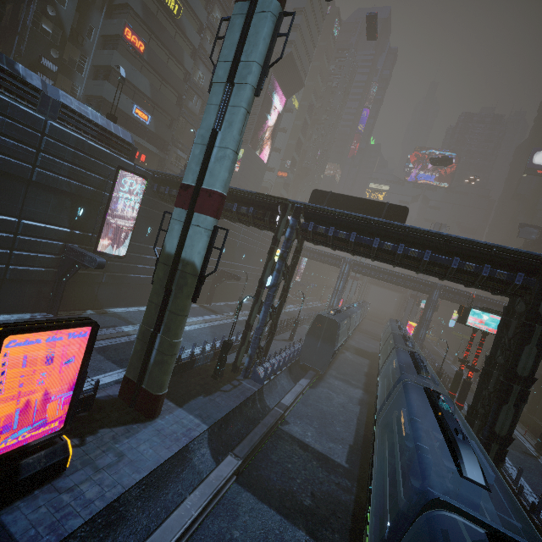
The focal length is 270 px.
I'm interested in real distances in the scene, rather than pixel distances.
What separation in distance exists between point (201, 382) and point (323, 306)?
2395 inches

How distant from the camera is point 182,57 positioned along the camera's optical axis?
32.4m

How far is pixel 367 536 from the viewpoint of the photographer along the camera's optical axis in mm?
7707

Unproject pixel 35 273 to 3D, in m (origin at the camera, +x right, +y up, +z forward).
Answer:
(-15.05, -0.19, 17.30)

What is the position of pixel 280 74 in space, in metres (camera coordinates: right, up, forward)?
(1.90, 38.33, 52.75)

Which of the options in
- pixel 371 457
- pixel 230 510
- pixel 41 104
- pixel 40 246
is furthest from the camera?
pixel 40 246

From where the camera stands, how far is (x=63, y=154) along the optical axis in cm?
1669

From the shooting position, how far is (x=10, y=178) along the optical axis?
593 inches

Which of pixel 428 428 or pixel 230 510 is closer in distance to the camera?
pixel 230 510

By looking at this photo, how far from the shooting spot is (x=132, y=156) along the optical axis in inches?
829

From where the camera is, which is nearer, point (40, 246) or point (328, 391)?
point (40, 246)

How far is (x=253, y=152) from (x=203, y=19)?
877 inches

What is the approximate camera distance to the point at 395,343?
2541cm

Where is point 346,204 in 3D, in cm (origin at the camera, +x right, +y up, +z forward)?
(614, 538, 2194)

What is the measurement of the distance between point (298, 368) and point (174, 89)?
35182mm

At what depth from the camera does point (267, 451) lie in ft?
44.8

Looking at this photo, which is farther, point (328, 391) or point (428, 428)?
point (328, 391)

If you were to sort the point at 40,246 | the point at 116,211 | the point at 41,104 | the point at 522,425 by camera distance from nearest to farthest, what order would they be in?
the point at 41,104, the point at 40,246, the point at 116,211, the point at 522,425

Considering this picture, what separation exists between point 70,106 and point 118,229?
841 cm

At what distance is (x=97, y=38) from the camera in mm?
27000

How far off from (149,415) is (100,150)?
17.2 m

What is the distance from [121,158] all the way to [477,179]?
8143cm

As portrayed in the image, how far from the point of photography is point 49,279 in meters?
18.1
